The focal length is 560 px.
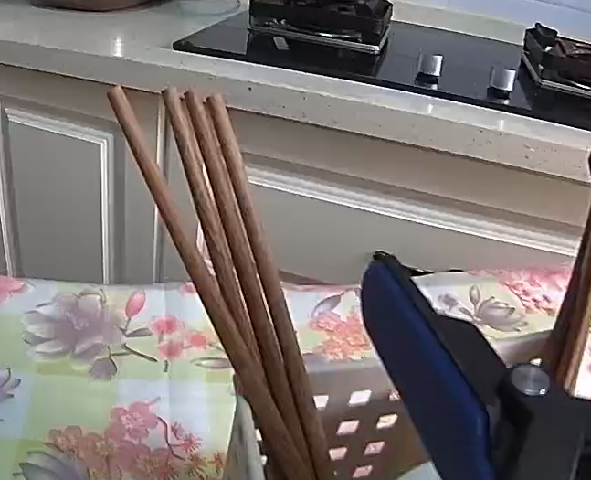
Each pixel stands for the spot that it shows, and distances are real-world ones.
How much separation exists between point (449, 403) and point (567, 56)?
0.825 meters

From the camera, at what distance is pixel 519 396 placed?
8.5cm

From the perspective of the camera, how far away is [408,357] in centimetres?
10.7

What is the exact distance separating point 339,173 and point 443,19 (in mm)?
574

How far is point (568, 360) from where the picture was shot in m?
0.213

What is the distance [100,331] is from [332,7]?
2.035ft

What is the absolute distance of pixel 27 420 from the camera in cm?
31.1

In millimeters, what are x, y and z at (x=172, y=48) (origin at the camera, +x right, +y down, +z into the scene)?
(-166, -261, 727)

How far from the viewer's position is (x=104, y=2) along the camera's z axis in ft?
2.912

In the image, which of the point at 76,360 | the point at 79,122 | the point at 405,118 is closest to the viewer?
the point at 76,360

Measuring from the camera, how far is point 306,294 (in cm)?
47.1

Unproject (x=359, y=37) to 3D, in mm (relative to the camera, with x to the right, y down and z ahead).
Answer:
(104, -297, 809)

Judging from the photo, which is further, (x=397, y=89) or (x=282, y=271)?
(x=282, y=271)

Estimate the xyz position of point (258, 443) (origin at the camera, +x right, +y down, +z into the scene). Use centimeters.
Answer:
(-0.9, 6.8, 18.0)

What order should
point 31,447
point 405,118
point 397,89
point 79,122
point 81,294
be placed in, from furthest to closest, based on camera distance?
point 79,122, point 397,89, point 405,118, point 81,294, point 31,447

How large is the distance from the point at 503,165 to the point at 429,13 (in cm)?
58.1

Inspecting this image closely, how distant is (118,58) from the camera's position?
0.676 metres

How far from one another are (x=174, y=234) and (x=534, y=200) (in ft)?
1.938

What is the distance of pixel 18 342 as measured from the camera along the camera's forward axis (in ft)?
1.191

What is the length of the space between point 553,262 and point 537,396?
668 millimetres

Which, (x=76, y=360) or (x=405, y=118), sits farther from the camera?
(x=405, y=118)

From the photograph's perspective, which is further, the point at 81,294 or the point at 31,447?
the point at 81,294

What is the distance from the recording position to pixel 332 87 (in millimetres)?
659
